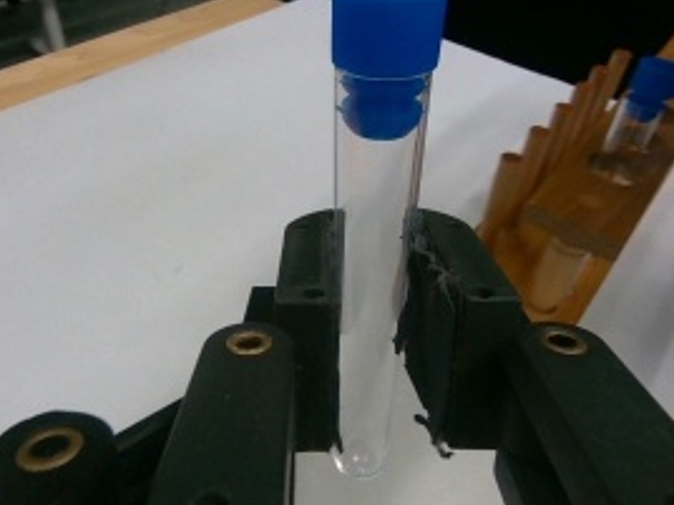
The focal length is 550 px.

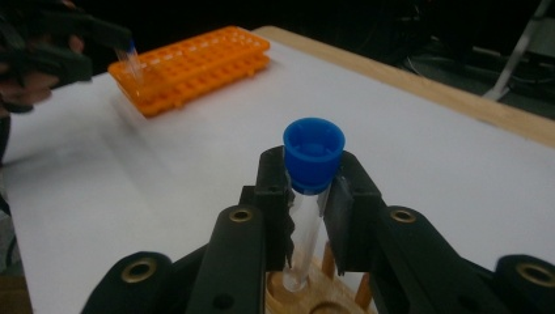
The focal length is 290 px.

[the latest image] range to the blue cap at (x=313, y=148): 8.2 cm
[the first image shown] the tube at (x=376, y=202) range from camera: 7.9 cm
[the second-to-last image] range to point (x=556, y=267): 22.0 cm
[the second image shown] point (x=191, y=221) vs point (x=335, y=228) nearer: point (x=335, y=228)
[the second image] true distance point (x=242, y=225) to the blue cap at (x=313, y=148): 3.0 cm
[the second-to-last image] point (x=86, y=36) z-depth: 181.7 cm
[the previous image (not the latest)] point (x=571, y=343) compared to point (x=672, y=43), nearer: point (x=571, y=343)
